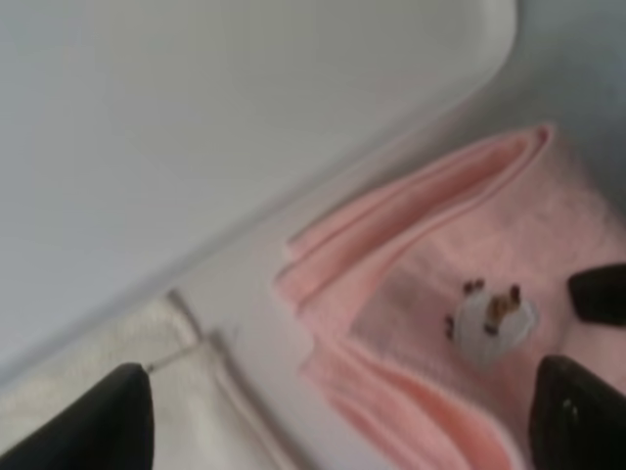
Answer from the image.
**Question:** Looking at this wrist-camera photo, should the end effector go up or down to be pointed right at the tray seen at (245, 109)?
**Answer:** up

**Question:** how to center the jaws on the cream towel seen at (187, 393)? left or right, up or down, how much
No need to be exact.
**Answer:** left: 53 mm, down: 68 mm

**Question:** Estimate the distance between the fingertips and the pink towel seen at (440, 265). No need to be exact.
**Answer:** around 128 mm

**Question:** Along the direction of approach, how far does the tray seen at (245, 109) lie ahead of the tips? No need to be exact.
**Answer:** around 125 mm

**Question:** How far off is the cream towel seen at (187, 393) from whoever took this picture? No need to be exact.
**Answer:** around 229 mm

